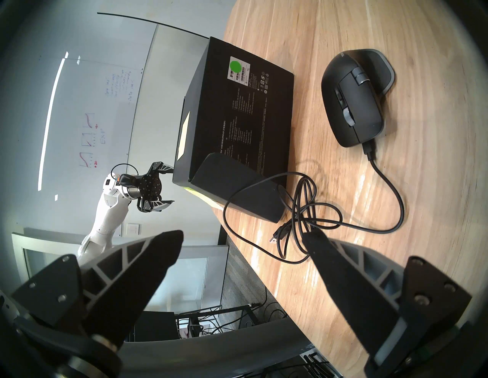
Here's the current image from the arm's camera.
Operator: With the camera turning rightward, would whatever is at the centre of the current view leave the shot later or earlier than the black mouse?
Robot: Earlier
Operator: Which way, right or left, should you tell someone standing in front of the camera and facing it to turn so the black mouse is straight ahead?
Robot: Left
